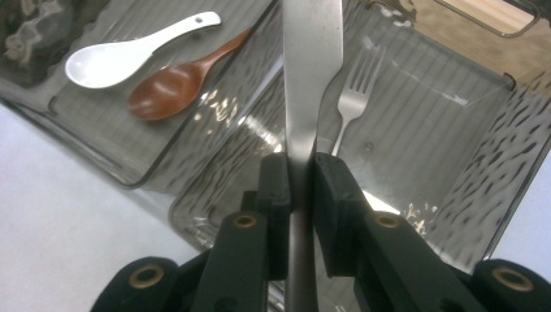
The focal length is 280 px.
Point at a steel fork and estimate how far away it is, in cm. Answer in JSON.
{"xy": [361, 76], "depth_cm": 25.0}
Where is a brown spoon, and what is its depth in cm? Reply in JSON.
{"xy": [165, 94], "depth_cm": 22.5}
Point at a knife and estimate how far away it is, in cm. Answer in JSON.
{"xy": [312, 16], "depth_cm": 8.4}
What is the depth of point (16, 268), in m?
0.223
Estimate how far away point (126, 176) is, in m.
0.236
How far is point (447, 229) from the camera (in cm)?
20.0
